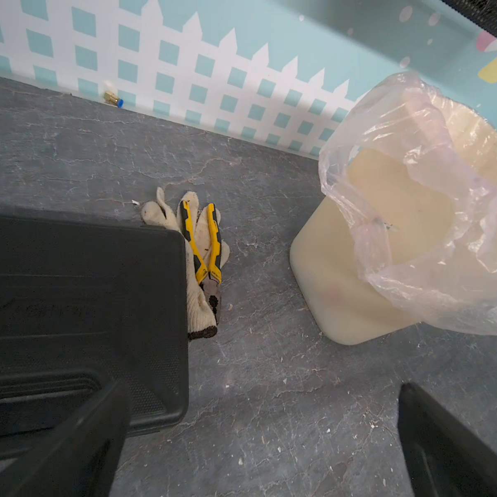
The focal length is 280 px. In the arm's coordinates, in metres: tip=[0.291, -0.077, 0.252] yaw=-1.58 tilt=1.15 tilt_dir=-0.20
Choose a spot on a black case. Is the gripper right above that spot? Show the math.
Black case: pixel (13, 311)
Where the gripper would land: (165, 439)
Offset right in the image ≈ -0.142 m
Offset up in the image ≈ 0.074 m
Image right, in the arm's axes = (cos(yaw), sin(yaw)) = (cos(-1.58), sin(-1.58)) = (-0.009, -1.000)
Image up, in the arm's axes = (-sin(yaw), cos(yaw)) = (1.000, -0.009)
Move = offset right · image right + offset up · image up = -0.142 · (-0.009, -1.000) + 0.074 · (1.000, -0.009) = (0.075, 0.141) m
Goal = tip + move = (0.291, -0.077) + (0.075, 0.141) = (0.366, 0.064) m
Distance to move = √(0.075² + 0.141²) = 0.160 m
Lined up (within 0.02 m)? 0.160 ≥ 0.02, so no
